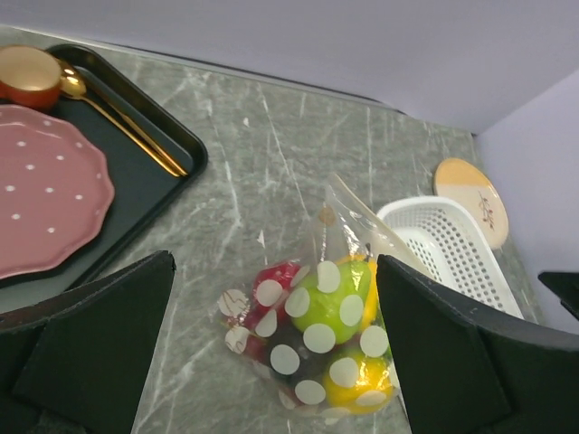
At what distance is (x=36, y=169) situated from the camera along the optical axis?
1.265 ft

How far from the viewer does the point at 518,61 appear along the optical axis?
67.3 cm

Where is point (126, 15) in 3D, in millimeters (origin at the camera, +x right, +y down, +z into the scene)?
(-220, -276, 475)

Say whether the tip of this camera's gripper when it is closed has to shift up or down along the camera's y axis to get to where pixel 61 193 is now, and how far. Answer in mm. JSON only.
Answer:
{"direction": "up", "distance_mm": 47}

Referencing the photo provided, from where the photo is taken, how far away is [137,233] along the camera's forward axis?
0.417 metres

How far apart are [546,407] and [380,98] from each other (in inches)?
29.02

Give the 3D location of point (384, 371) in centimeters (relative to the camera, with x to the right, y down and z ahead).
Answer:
(9.3, 14.7, 34.0)

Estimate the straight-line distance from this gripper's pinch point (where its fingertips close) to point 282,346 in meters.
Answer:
0.220

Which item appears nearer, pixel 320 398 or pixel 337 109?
pixel 320 398

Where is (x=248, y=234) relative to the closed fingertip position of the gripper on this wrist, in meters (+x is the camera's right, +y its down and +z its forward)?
(-0.049, 0.003, 0.335)

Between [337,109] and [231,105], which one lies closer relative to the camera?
[231,105]

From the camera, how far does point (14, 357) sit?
0.065m

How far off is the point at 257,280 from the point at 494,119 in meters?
0.754

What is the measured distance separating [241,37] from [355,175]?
0.957 feet

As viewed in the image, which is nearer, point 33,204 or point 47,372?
point 47,372

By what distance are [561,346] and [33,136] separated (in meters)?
0.488

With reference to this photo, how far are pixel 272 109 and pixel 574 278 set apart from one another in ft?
1.617

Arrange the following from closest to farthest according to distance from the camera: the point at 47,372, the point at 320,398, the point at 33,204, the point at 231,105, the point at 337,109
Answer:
1. the point at 47,372
2. the point at 320,398
3. the point at 33,204
4. the point at 231,105
5. the point at 337,109

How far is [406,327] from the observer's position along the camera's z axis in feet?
0.367

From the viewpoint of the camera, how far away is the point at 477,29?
589 millimetres

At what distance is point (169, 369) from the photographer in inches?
14.91

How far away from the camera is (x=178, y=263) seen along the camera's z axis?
427 mm

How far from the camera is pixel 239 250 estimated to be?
46.9 cm

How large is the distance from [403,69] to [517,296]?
500mm

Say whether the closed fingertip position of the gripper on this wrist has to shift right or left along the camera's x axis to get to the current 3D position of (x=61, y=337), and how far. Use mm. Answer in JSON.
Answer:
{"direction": "left", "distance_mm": 44}

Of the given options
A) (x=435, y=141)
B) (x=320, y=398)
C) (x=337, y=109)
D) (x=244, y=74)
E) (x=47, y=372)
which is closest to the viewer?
(x=47, y=372)

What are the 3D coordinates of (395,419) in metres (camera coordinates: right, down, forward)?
(0.145, 0.271, 0.473)
